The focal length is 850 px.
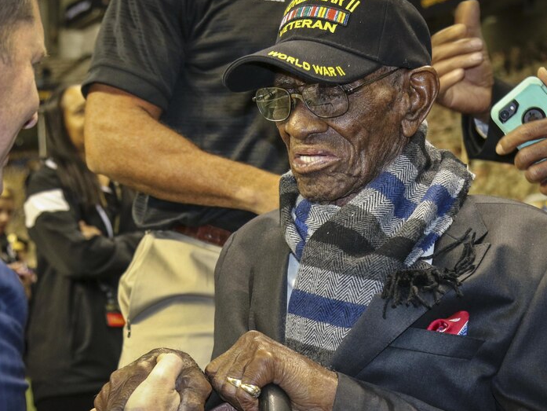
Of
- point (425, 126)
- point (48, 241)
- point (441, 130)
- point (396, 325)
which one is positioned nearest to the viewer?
point (396, 325)

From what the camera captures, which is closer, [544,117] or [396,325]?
[396,325]

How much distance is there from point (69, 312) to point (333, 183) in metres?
2.52

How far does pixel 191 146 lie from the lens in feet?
8.08

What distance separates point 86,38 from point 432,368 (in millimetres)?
13811

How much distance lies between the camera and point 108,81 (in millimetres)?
2496

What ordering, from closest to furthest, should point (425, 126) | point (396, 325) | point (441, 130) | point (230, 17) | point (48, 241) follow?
1. point (396, 325)
2. point (425, 126)
3. point (230, 17)
4. point (48, 241)
5. point (441, 130)

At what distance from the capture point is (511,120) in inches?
92.7

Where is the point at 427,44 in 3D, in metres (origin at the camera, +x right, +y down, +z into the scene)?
(0.38, -0.40, 2.13)

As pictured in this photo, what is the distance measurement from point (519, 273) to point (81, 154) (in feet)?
10.2

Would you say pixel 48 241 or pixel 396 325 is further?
pixel 48 241

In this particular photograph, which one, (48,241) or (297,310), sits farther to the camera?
(48,241)

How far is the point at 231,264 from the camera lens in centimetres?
220

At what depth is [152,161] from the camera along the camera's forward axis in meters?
2.42

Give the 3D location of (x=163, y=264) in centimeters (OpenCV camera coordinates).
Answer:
(-33, 18, 252)

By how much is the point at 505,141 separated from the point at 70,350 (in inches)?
102

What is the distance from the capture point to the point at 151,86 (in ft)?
8.16

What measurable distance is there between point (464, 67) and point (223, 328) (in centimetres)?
112

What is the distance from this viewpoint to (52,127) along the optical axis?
4613 mm

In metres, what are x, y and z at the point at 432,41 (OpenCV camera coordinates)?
(0.47, -0.49, 2.58)

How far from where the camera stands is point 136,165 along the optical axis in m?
2.45

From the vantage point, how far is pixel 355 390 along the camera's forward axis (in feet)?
5.66

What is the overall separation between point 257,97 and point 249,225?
36 centimetres
